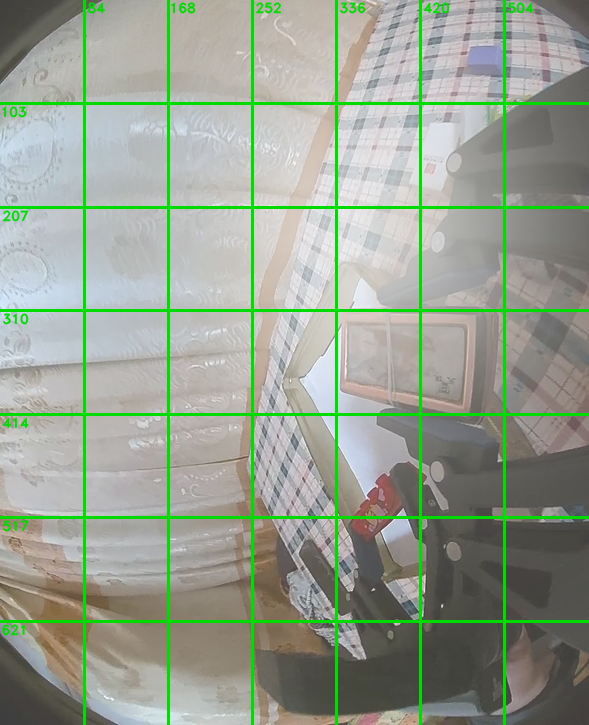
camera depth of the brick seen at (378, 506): 161 mm
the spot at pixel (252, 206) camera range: 367 mm
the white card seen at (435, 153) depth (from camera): 183 mm
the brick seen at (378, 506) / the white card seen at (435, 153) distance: 293 mm
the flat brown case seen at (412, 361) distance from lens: 103 mm
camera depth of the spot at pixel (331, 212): 359 mm
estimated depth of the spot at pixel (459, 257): 69 mm
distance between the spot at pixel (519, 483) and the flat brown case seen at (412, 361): 65 mm
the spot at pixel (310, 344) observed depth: 353 mm
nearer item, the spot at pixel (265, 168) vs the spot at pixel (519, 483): the spot at pixel (519, 483)
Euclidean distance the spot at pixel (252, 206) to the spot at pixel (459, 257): 382 mm
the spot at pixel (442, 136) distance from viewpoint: 173 mm
